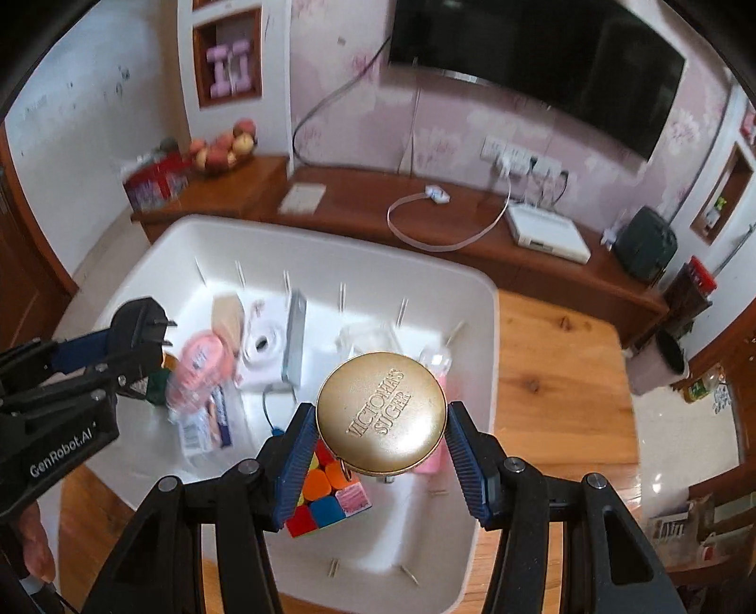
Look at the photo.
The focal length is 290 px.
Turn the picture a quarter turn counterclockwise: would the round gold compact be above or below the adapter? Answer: above
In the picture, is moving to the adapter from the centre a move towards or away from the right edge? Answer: away from
